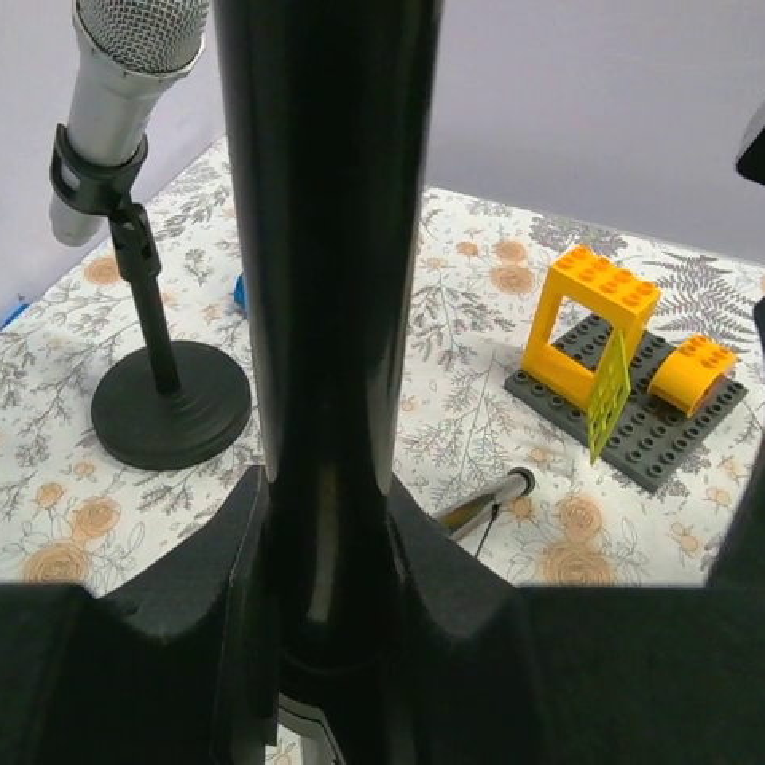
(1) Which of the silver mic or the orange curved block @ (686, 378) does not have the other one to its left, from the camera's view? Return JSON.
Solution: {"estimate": "the silver mic"}
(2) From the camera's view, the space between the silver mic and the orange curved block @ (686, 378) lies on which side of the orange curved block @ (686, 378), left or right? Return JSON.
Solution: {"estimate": "left"}
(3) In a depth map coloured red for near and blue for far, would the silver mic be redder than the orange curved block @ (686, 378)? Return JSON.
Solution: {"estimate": "yes"}
